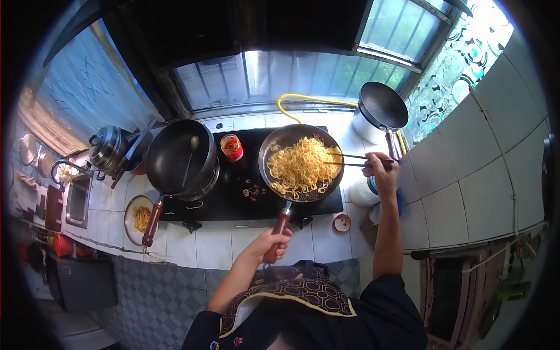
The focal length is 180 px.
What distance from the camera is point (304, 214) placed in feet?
2.06

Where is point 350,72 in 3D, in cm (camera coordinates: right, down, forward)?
(32.3, -52.0, 70.8)

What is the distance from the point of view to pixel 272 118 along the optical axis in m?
0.80

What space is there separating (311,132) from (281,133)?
0.390ft

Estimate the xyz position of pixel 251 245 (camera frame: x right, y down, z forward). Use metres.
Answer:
(-0.075, 0.157, 0.408)

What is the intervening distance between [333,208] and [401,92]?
0.72m

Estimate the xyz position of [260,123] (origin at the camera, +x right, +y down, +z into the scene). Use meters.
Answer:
(-0.102, -0.259, 0.792)

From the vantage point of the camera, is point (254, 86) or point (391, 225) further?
point (254, 86)

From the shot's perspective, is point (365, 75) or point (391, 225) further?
point (365, 75)

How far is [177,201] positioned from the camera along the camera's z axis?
57.5cm

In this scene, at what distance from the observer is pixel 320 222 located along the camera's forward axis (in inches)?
25.82

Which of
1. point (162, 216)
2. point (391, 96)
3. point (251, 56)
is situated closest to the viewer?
point (162, 216)

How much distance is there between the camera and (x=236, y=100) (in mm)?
793

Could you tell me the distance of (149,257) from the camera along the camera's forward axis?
1.882 feet

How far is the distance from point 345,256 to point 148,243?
0.67 meters

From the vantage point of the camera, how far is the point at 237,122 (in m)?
0.80

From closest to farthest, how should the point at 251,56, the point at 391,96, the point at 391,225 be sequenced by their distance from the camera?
1. the point at 391,225
2. the point at 251,56
3. the point at 391,96

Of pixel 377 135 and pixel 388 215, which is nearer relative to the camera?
pixel 388 215

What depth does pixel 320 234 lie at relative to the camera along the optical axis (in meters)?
0.64

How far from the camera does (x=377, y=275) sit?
34.1cm

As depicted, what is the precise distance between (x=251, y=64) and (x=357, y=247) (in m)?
0.89

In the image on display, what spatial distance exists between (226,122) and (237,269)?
0.66 m

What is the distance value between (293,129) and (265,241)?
41.1cm
